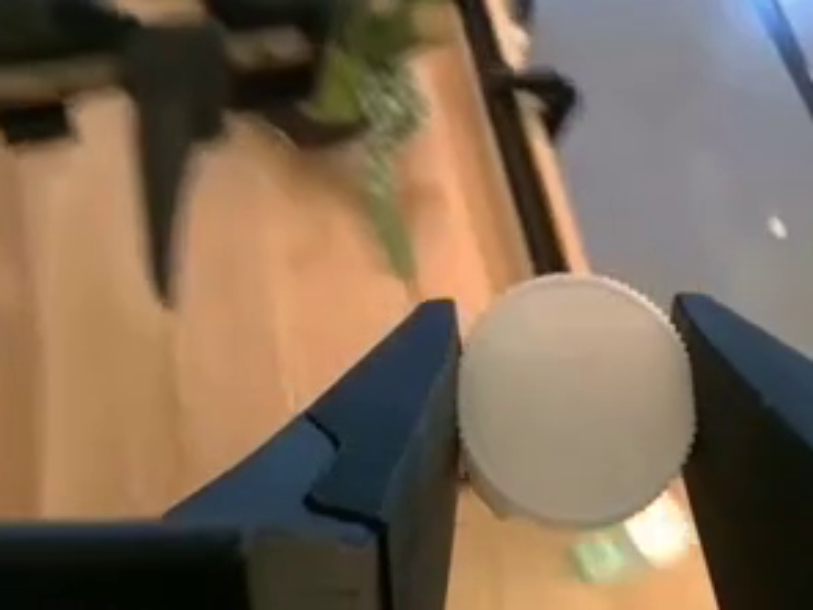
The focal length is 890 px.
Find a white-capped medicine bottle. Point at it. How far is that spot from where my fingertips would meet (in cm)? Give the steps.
Where the fingertips would meet: at (574, 334), depth ≈ 10.9 cm
White-capped medicine bottle: at (572, 408), depth ≈ 9.2 cm
Forward = object depth − fingertip depth = 9.2 − 10.9 = -1.7 cm
Right of the fingertips ≈ -0.2 cm
Down from the fingertips ≈ 0.5 cm
Total distance = √(forward² + right² + down²) = √((-1.7)² + (-0.2)² + 0.5²) = 1.8 cm
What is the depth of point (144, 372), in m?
0.52
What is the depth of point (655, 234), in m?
1.84
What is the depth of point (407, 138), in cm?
66.1
